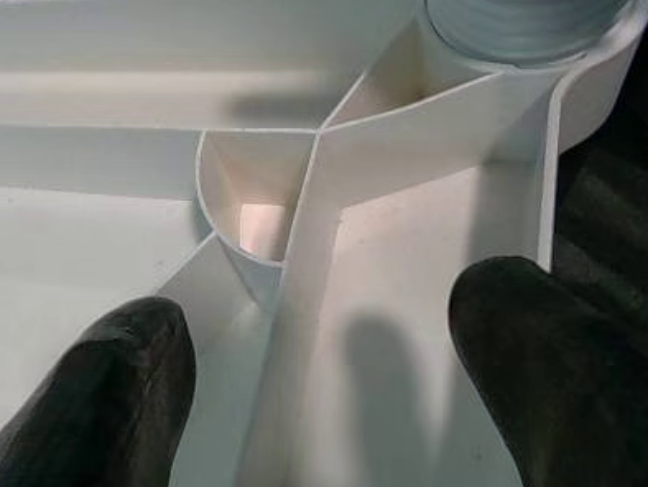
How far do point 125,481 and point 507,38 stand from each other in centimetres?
12.7

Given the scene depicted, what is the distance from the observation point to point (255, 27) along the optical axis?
7.91 inches

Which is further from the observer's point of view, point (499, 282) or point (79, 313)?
point (79, 313)

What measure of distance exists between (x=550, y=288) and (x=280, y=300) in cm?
7.8

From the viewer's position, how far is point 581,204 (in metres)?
0.184

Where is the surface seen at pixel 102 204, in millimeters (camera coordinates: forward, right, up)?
(205, -70, 12)

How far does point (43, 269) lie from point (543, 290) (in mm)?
158

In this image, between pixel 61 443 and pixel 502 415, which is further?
pixel 502 415

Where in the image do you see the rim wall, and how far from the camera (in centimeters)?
(290, 333), 15.8 centimeters

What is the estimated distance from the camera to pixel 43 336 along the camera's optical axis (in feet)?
0.614

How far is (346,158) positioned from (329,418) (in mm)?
63

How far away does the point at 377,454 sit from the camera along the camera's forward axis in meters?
0.147

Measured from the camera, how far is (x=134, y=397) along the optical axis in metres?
0.072

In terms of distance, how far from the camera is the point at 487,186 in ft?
0.564

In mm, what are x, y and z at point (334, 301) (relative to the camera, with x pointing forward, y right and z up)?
(169, 2, -15)

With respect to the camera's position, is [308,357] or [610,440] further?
[308,357]

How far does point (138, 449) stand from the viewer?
0.071 m

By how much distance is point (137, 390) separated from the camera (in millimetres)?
73
